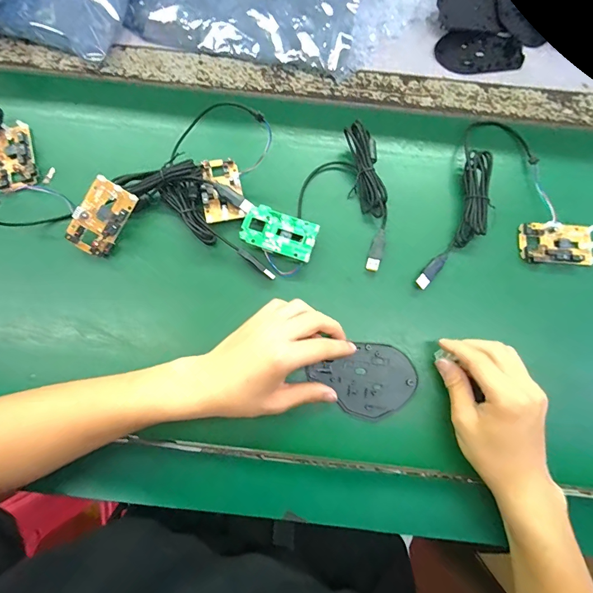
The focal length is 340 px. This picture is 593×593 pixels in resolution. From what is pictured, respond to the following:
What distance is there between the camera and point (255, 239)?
0.364m

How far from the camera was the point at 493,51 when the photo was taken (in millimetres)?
450

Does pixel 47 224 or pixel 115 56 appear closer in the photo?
pixel 47 224

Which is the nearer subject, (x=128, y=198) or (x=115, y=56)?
(x=128, y=198)

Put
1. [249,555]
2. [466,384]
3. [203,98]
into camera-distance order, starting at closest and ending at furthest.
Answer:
[466,384], [249,555], [203,98]

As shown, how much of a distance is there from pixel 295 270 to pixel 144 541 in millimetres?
292

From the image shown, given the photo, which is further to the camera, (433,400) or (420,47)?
(420,47)

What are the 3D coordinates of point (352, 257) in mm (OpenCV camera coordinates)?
(61, -43, 378)

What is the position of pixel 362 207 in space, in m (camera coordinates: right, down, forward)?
(0.075, -0.101, 0.390)

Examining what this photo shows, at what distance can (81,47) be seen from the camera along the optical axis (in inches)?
16.37

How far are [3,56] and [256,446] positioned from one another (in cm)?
56.8

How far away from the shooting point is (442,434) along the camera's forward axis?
0.341 meters

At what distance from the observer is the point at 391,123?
0.416m

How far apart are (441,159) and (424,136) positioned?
3.7 centimetres

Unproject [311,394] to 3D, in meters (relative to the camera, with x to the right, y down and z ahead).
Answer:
(0.015, 0.093, 0.327)

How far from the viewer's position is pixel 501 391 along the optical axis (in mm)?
281

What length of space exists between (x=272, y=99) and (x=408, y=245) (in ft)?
0.797

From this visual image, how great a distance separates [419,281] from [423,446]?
0.550ft

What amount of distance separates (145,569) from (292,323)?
0.241 meters

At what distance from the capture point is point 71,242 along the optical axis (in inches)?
14.50

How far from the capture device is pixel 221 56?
1.426ft

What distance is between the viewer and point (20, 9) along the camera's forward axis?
424 millimetres

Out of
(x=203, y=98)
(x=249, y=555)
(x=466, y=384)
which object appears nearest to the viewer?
(x=466, y=384)
